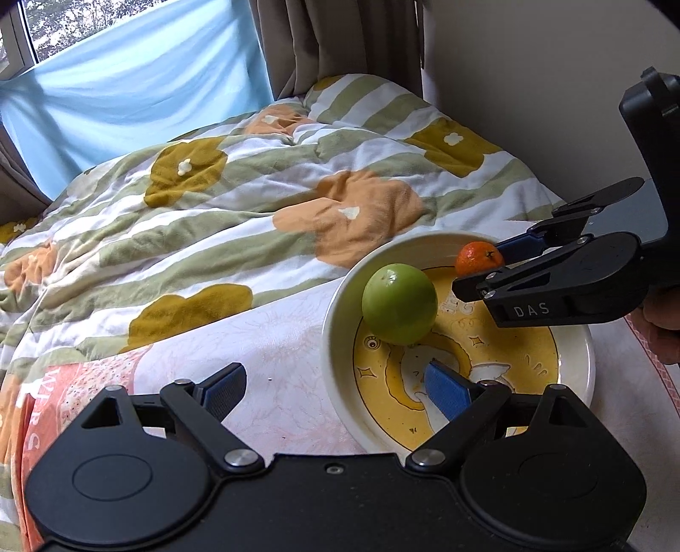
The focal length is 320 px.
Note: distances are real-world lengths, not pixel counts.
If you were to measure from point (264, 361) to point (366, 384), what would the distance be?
0.270 feet

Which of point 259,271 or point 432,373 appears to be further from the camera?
point 259,271

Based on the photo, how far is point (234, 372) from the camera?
13.2 cm

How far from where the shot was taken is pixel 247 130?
0.85 m

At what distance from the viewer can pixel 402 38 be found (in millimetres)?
912

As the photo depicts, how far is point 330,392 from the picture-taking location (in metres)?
0.18

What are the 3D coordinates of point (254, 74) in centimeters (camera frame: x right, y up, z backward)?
(-32.8, 90.0, -103.3)

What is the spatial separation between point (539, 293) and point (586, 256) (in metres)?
0.03

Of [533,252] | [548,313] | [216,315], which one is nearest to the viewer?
[548,313]

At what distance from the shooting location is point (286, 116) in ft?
2.91

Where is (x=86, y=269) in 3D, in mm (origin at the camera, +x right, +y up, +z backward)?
(-584, 59, -574)

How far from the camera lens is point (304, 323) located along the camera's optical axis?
0.26m

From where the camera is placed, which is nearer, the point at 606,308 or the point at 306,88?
the point at 606,308

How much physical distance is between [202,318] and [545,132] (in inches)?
38.65

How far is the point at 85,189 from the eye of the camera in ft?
2.64

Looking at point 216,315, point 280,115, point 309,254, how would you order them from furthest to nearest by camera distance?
point 280,115 > point 309,254 > point 216,315

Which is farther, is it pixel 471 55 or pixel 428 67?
pixel 428 67

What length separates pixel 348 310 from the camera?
22.7 centimetres

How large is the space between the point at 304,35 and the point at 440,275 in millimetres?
973

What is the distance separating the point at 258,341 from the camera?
0.25 m

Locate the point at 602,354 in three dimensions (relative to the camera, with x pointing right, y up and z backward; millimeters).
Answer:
(236, -53, -201)

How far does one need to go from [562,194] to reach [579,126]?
223 millimetres

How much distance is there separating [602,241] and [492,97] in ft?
3.26
